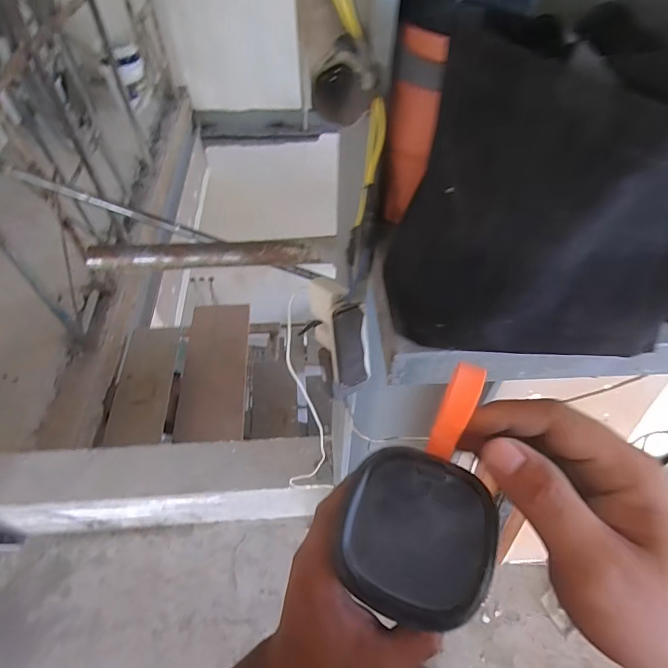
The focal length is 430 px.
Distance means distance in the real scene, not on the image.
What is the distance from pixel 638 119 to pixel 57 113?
2.59m

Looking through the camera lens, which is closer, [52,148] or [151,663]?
[151,663]

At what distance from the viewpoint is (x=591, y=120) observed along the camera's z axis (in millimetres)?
197

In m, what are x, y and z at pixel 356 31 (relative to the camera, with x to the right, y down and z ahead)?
(0.016, -0.216, 0.305)

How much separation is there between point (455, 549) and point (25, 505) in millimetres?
1520

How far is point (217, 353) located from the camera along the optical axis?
2.13 metres

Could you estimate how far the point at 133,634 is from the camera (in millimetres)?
1252

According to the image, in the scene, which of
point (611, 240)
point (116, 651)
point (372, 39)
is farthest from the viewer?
point (116, 651)

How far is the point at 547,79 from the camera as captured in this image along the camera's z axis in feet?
0.66

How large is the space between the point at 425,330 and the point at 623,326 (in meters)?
0.14

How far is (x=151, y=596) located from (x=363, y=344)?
126.2cm

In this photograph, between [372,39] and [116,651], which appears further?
[116,651]

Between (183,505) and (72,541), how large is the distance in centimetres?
40.9

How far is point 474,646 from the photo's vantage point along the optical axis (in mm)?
1258

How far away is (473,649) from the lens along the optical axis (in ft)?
4.11

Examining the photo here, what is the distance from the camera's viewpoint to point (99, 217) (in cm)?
229.4

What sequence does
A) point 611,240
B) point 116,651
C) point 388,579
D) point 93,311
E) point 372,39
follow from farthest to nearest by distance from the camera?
point 93,311 → point 116,651 → point 372,39 → point 611,240 → point 388,579

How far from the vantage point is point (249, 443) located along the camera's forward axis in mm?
1363

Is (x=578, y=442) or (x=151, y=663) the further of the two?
(x=151, y=663)

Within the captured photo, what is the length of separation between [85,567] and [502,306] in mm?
1588

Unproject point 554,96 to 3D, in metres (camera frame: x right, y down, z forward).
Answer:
(0.104, -0.112, 0.202)

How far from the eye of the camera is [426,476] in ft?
0.69

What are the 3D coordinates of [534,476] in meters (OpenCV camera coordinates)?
(0.091, 0.065, 0.194)
